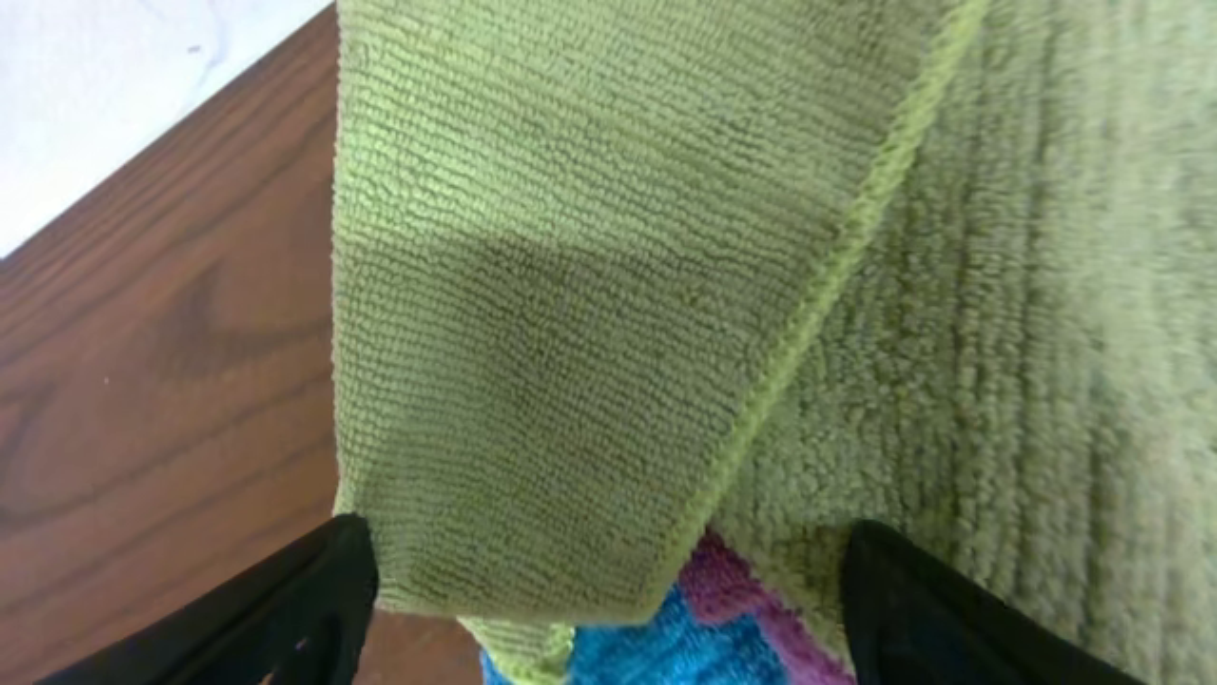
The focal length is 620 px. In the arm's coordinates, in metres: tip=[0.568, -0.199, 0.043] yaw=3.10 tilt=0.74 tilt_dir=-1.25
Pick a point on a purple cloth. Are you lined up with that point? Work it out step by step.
Purple cloth: pixel (725, 596)
Where the gripper would land if lowered straight down: (601, 566)
Error right in the picture ≈ 0.016 m
Error up in the picture ≈ -0.005 m
Picture right, in the arm's axes = (cos(yaw), sin(yaw)) = (cos(3.10), sin(3.10)) = (-0.999, 0.042)
Picture up, in the arm's axes = (-sin(yaw), cos(yaw)) = (-0.042, -0.999)
Move = error right × picture right + error up × picture up = 0.016 × (-0.999, 0.042) + (-0.005) × (-0.042, -0.999) = (-0.016, 0.006) m
New position = tip + move = (0.568, -0.199) + (-0.016, 0.006) = (0.552, -0.193) m
Distance to move = √((-0.016)² + 0.006²) = 0.017 m
Lined up (within 0.02 m)? 0.017 < 0.02, so yes
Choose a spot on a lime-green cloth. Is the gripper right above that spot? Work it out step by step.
Lime-green cloth: pixel (774, 248)
Where the gripper would land if lowered straight down: (601, 566)
Error right in the picture ≈ 0.028 m
Error up in the picture ≈ 0.044 m
Picture right, in the arm's axes = (cos(yaw), sin(yaw)) = (cos(3.10), sin(3.10)) = (-0.999, 0.042)
Picture up, in the arm's axes = (-sin(yaw), cos(yaw)) = (-0.042, -0.999)
Move = error right × picture right + error up × picture up = 0.028 × (-0.999, 0.042) + 0.044 × (-0.042, -0.999) = (-0.030, -0.043) m
New position = tip + move = (0.568, -0.199) + (-0.030, -0.043) = (0.538, -0.242) m
Distance to move = √((-0.030)² + (-0.043)²) = 0.052 m
Lined up (within 0.02 m)? 0.052 ≥ 0.02, so no
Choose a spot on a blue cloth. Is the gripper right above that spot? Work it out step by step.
Blue cloth: pixel (666, 653)
Where the gripper would land if lowered straight down: (601, 566)
Error right in the picture ≈ 0.003 m
Error up in the picture ≈ -0.018 m
Picture right, in the arm's axes = (cos(yaw), sin(yaw)) = (cos(3.10), sin(3.10)) = (-0.999, 0.042)
Picture up, in the arm's axes = (-sin(yaw), cos(yaw)) = (-0.042, -0.999)
Move = error right × picture right + error up × picture up = 0.003 × (-0.999, 0.042) + (-0.018) × (-0.042, -0.999) = (-0.002, 0.018) m
New position = tip + move = (0.568, -0.199) + (-0.002, 0.018) = (0.566, -0.181) m
Distance to move = √((-0.002)² + 0.018²) = 0.018 m
Lined up (within 0.02 m)? 0.018 < 0.02, so yes
